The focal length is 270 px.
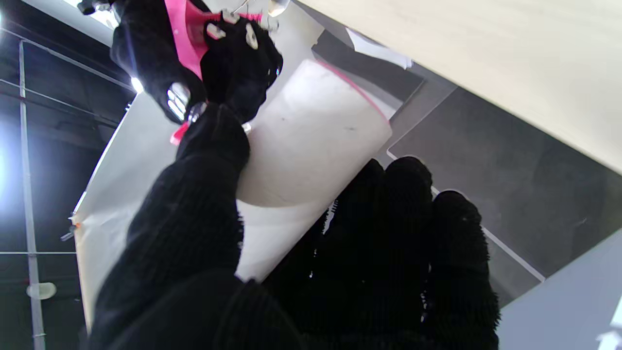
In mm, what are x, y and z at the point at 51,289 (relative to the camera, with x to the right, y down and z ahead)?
(-2136, 913, 2208)

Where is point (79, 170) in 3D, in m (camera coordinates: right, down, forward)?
(-2.926, -0.145, 3.425)

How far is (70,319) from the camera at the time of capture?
2198 millimetres

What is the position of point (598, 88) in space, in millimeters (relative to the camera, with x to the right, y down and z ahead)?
(262, -83, 231)

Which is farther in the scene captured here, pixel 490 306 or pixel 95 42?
pixel 95 42

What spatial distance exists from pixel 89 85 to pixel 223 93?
616.4cm

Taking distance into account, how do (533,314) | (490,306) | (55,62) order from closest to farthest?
1. (490,306)
2. (533,314)
3. (55,62)

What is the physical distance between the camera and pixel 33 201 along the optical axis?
265.6cm

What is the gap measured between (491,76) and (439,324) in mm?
363

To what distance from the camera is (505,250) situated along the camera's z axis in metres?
0.395

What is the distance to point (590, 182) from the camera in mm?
369

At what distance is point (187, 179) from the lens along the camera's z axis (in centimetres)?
7.0

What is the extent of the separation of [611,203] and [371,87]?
0.449 meters

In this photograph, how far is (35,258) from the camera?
2.266 m

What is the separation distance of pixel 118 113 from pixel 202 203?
599.0 cm

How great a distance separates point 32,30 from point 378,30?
20.848 feet

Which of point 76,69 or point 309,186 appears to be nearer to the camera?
point 309,186

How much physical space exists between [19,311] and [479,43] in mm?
3096

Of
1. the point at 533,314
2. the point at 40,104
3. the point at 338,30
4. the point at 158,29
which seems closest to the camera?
the point at 158,29

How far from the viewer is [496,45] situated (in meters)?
0.283

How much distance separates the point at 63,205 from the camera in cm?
289.9

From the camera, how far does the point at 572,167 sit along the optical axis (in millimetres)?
382
